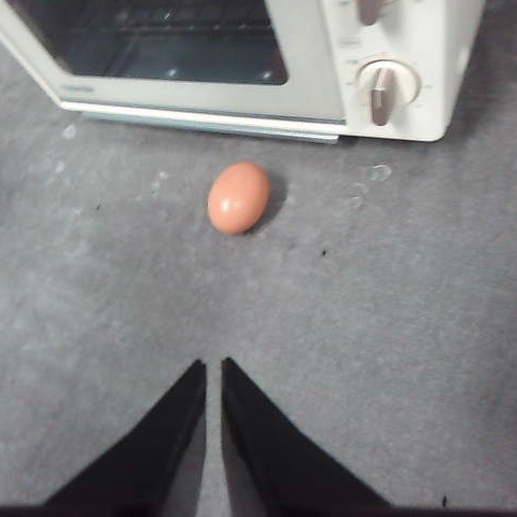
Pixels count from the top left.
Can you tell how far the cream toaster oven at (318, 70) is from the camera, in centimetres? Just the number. 31.5
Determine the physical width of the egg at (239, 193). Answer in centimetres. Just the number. 4.5
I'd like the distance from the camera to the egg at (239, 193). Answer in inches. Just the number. 13.9
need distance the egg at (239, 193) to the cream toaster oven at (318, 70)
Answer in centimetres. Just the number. 9.7
